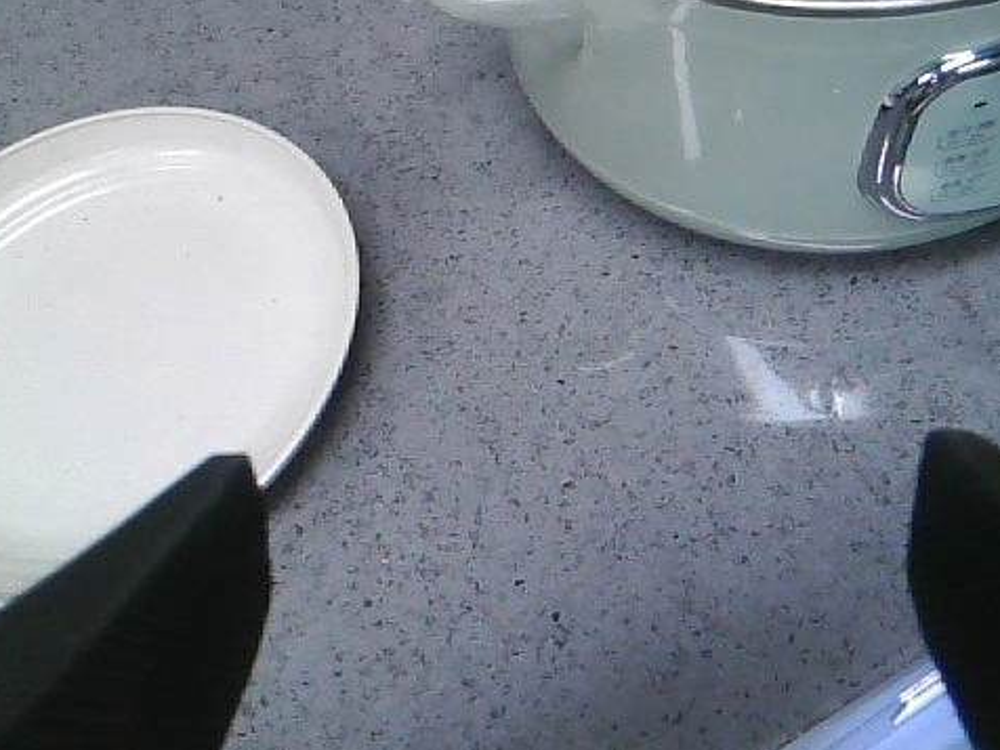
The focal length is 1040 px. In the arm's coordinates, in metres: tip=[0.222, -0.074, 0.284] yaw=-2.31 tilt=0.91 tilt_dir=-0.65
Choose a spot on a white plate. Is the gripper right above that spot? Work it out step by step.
White plate: pixel (152, 263)
Where the gripper would land: (654, 726)
Error right in the picture ≈ -0.188 m
Error up in the picture ≈ 0.166 m
Picture right, in the arm's axes = (cos(yaw), sin(yaw)) = (cos(-2.31), sin(-2.31)) = (-0.674, -0.739)
Picture up, in the arm's axes = (-sin(yaw), cos(yaw)) = (0.739, -0.674)
Move = error right × picture right + error up × picture up = -0.188 × (-0.674, -0.739) + 0.166 × (0.739, -0.674) = (0.249, 0.027) m
Target = tip + move = (0.222, -0.074) + (0.249, 0.027) = (0.471, -0.047) m
Length of the move = √(0.249² + 0.027²) = 0.250 m
Lined up (within 0.02 m)? 0.250 ≥ 0.02, so no
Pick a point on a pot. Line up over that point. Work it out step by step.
Pot: pixel (992, 36)
Where the gripper would land: (654, 726)
Error right in the picture ≈ 0.098 m
Error up in the picture ≈ 0.152 m
Picture right, in the arm's axes = (cos(yaw), sin(yaw)) = (cos(-2.31), sin(-2.31)) = (-0.674, -0.739)
Picture up, in the arm's axes = (-sin(yaw), cos(yaw)) = (0.739, -0.674)
Move = error right × picture right + error up × picture up = 0.098 × (-0.674, -0.739) + 0.152 × (0.739, -0.674) = (0.046, -0.175) m
Target = tip + move = (0.222, -0.074) + (0.046, -0.175) = (0.268, -0.249) m
Length of the move = √(0.046² + (-0.175)²) = 0.181 m
Lined up before the move (within 0.02 m)? 0.181 ≥ 0.02, so no
